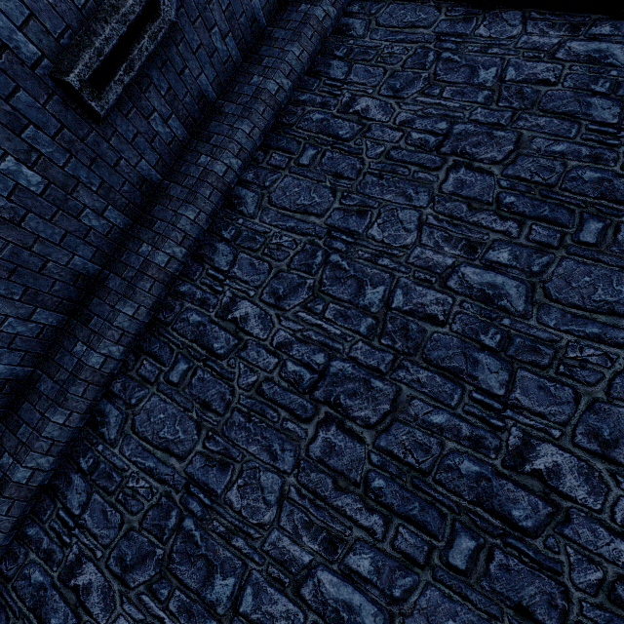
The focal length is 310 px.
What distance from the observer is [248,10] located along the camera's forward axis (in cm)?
452

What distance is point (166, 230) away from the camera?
13.8 feet

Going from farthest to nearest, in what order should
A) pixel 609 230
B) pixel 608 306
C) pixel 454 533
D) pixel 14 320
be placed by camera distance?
pixel 14 320
pixel 609 230
pixel 608 306
pixel 454 533

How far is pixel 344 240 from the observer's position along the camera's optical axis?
3.95 metres

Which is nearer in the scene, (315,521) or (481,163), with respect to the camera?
(315,521)

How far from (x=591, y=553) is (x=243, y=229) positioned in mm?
4881

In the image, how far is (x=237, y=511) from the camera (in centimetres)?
331

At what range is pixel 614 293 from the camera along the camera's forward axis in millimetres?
3123

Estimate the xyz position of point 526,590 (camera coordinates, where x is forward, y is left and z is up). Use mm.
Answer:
(2635, -1807, -2351)

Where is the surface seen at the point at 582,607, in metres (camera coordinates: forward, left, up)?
(2.53, -2.20, -2.40)

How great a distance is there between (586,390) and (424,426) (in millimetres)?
1525

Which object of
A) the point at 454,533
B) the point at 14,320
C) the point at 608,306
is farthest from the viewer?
the point at 14,320

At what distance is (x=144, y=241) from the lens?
421cm

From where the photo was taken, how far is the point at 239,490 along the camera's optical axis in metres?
3.36

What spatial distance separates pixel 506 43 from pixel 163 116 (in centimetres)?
474

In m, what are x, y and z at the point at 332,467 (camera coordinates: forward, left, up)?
(3.23, -0.22, -1.61)

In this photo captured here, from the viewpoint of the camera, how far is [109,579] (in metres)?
3.39

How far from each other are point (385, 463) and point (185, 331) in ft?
9.39

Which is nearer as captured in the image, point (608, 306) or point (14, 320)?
point (608, 306)

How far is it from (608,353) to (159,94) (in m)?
5.78

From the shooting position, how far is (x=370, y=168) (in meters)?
4.17

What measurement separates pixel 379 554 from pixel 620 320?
10.6ft

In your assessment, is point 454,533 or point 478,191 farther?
point 478,191
